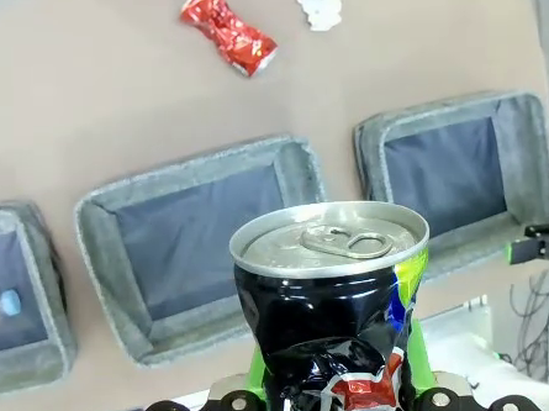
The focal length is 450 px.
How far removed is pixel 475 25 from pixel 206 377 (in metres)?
0.677

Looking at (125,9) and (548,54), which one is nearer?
(125,9)

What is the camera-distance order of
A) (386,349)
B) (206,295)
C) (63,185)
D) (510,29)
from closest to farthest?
(386,349) < (63,185) < (206,295) < (510,29)

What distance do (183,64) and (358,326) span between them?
1.673 feet

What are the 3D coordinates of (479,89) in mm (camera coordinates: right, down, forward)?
(318, -187, 638)

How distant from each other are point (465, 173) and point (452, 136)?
63 mm

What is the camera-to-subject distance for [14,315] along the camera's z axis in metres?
0.533

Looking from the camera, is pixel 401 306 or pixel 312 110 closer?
pixel 401 306

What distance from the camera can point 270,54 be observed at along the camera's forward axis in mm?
526

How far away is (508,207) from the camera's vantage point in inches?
26.32

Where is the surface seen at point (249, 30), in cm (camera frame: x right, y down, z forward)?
(-3.3, -21.3, 51.8)

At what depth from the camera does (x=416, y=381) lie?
0.358 ft

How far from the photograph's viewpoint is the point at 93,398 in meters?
0.572

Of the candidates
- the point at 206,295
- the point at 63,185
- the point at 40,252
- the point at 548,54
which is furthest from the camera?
the point at 548,54

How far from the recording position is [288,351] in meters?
0.109

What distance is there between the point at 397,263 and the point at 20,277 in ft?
1.875

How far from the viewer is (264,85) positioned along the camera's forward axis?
57.3cm

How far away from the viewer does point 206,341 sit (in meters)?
0.528

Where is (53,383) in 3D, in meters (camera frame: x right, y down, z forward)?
(-0.279, 0.214, 0.479)

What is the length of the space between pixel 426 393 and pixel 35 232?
0.508 m

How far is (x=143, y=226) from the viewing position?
1.828ft

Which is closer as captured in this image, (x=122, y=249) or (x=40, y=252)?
(x=40, y=252)

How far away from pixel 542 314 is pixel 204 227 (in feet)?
6.386
